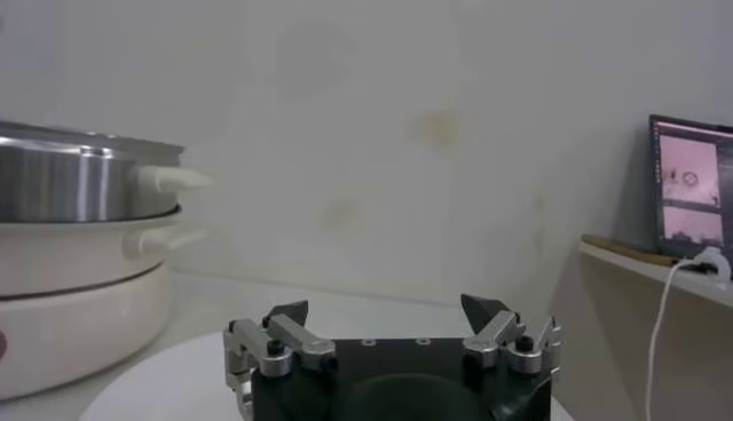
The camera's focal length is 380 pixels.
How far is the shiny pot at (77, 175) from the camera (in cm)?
31.8
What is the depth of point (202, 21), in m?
0.643
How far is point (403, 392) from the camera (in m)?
0.126
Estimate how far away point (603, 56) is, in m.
0.657
